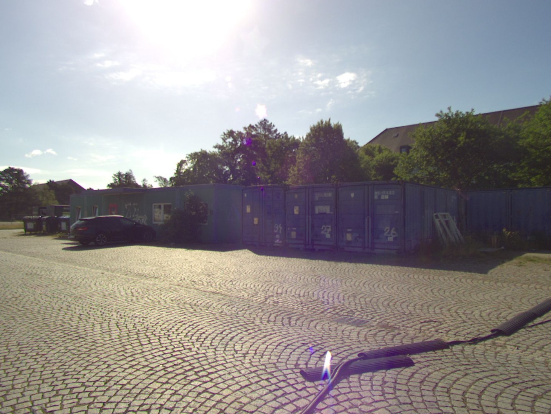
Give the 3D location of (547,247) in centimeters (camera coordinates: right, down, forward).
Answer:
(1126, 162, 1647)

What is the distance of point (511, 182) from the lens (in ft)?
91.5

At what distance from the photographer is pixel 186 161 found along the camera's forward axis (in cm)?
5109

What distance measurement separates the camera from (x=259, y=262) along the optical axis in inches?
527

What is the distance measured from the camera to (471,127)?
95.6ft

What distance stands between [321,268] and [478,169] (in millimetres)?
22449

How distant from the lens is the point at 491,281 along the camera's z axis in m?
9.10

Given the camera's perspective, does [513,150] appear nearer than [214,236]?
No

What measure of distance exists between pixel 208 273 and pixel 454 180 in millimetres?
26512

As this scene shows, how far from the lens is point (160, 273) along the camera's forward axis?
1116 centimetres

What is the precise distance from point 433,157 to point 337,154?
15362 mm

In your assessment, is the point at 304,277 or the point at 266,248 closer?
the point at 304,277

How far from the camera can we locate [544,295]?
24.7 ft

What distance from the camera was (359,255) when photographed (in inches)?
562

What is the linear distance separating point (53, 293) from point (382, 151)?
2406 inches

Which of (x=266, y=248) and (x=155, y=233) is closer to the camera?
(x=266, y=248)

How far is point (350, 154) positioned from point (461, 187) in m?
16.6

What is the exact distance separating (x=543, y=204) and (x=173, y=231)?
16.7 meters

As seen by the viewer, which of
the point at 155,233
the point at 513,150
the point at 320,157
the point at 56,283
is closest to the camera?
the point at 56,283

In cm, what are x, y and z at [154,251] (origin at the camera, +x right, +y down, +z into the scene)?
(-561, 199, 1799)

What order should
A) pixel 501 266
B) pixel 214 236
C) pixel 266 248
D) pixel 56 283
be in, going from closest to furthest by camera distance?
1. pixel 56 283
2. pixel 501 266
3. pixel 266 248
4. pixel 214 236

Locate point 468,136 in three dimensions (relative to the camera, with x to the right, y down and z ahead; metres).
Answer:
(14.26, -5.08, 29.30)

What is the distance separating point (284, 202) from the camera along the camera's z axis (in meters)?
16.5
